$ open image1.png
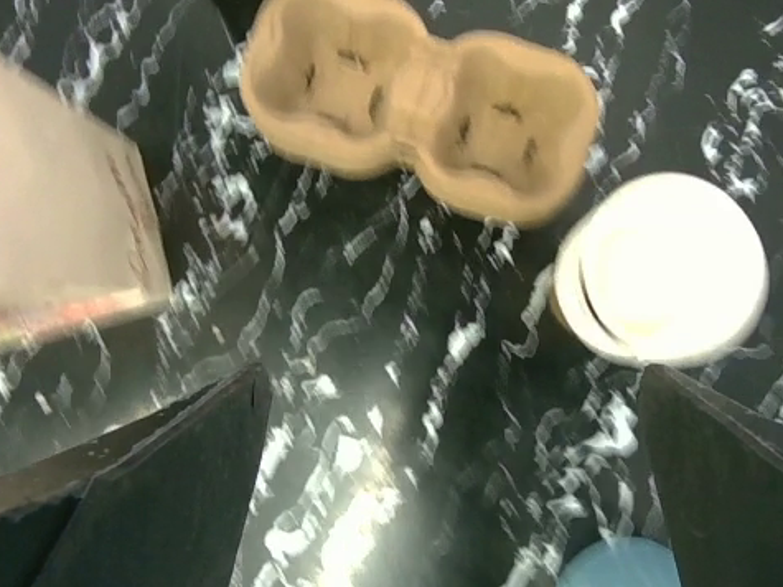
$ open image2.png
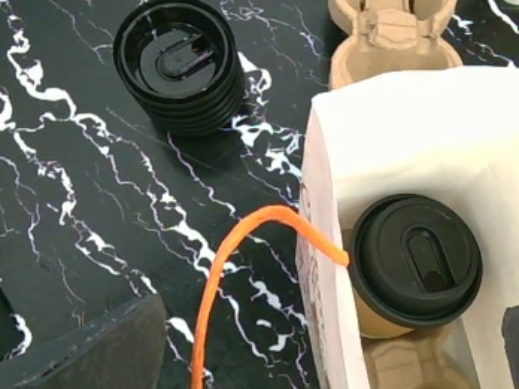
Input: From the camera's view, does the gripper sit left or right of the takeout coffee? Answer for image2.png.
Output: left
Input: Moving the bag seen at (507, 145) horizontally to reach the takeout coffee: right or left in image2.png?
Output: left
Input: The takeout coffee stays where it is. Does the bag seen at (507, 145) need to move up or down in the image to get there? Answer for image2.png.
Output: down
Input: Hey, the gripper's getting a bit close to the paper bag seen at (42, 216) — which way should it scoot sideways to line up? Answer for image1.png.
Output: left
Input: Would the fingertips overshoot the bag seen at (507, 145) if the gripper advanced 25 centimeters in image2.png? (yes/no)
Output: yes
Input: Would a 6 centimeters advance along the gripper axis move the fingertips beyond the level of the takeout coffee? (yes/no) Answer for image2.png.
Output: no
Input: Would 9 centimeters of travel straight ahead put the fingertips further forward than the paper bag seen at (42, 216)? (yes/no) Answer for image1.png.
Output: no
